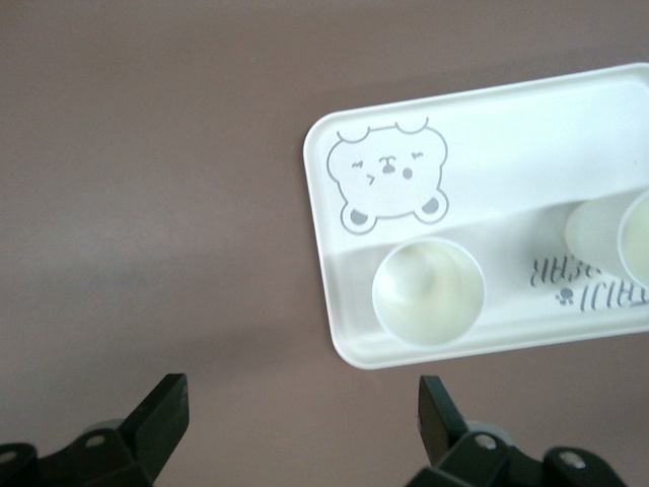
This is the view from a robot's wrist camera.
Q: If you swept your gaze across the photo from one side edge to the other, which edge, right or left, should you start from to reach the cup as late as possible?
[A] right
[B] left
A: B
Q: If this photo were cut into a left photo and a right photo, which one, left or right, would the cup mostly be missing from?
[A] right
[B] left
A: B
